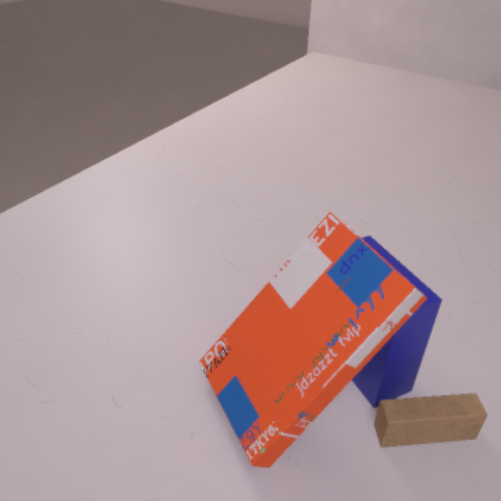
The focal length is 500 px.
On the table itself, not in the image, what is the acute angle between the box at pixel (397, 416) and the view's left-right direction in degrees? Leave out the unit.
4

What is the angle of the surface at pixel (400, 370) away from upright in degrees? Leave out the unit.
0

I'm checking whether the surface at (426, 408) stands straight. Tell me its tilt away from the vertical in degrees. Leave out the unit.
90

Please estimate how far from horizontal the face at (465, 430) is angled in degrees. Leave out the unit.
90

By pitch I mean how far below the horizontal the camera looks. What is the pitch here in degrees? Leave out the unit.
36

